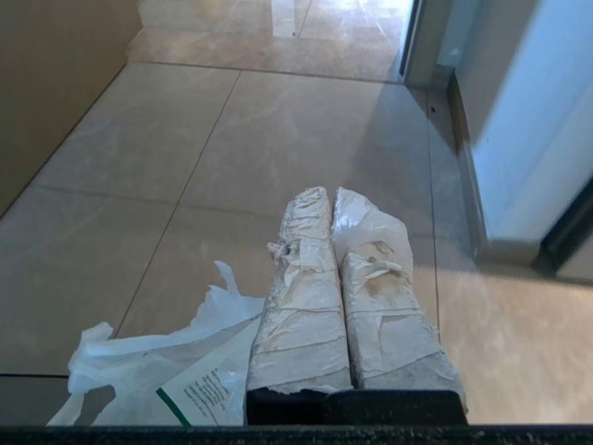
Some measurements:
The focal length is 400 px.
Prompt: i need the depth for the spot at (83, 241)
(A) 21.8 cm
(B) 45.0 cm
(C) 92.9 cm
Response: C

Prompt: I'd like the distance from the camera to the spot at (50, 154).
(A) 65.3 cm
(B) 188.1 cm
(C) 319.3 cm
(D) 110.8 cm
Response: D

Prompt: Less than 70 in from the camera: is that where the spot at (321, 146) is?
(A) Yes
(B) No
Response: A

